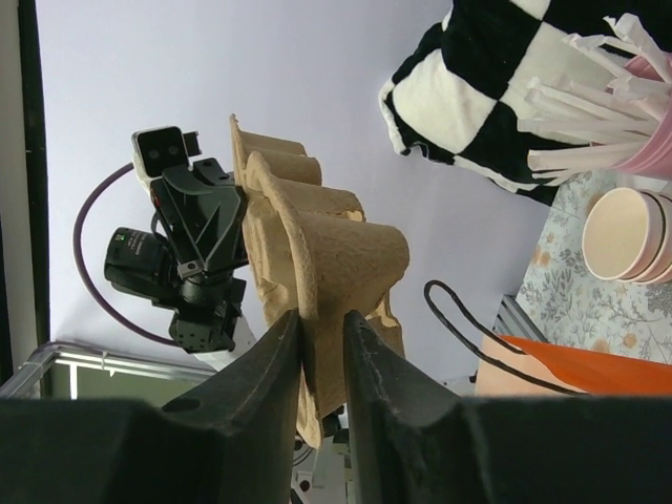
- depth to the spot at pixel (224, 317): 49 centimeters
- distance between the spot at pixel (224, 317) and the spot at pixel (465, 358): 67 centimeters
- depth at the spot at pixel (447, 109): 67 centimeters
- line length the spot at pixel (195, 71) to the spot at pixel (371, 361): 79 centimeters
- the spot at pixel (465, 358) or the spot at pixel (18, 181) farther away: The spot at pixel (18, 181)
